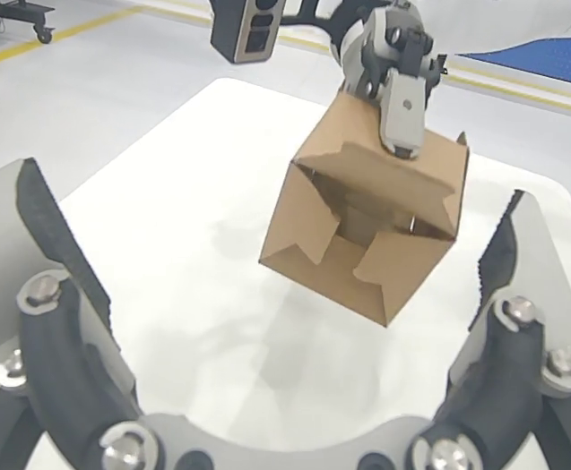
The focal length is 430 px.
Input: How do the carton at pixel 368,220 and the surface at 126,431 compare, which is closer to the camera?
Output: surface at 126,431
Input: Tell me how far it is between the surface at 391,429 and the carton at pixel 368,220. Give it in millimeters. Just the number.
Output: 142
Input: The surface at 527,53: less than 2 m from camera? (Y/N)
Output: N
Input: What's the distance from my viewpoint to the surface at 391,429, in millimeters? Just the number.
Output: 67
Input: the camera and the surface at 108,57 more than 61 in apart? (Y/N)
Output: Y
